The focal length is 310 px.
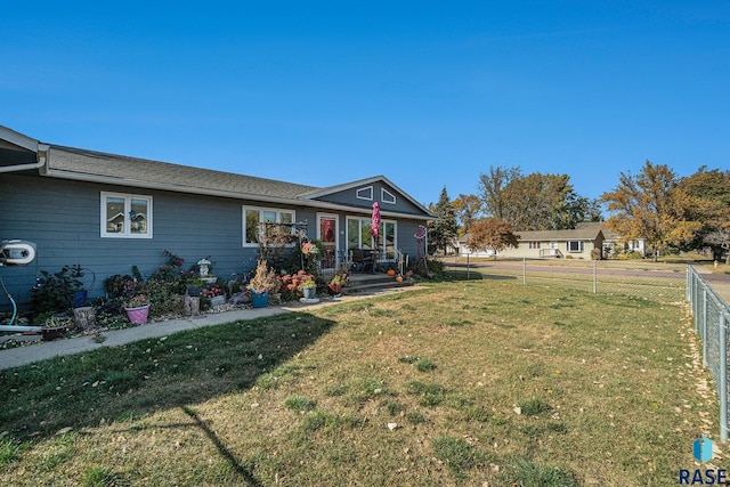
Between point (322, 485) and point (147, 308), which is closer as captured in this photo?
point (322, 485)

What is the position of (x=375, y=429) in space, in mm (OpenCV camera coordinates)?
(97, 1666, 2791)

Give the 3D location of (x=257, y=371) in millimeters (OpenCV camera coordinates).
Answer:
(-1374, 1628, 3969)

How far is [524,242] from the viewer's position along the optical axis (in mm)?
43906

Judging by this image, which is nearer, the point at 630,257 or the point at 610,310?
the point at 610,310

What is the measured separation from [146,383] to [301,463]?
2.42 m

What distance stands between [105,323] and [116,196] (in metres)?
3.33

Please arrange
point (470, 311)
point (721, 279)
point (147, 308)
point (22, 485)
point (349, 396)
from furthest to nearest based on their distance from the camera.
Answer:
point (721, 279)
point (470, 311)
point (147, 308)
point (349, 396)
point (22, 485)

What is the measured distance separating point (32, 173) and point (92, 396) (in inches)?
235

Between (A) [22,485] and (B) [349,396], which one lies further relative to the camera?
(B) [349,396]

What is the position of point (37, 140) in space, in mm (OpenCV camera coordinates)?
(-5145, -1611, 4887)

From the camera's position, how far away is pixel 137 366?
4066 mm

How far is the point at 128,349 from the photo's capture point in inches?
184

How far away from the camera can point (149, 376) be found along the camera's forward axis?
3787mm

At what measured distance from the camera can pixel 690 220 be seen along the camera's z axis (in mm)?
26812

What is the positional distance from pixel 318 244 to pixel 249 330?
15.5 feet

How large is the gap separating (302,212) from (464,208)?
45593 millimetres

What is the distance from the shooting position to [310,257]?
9.91m

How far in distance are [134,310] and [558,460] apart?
23.2 ft

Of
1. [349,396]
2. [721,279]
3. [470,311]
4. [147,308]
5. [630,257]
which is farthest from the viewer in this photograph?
[630,257]

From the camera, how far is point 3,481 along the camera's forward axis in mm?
2133

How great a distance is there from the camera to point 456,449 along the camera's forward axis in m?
2.52

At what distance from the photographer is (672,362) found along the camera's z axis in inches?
179
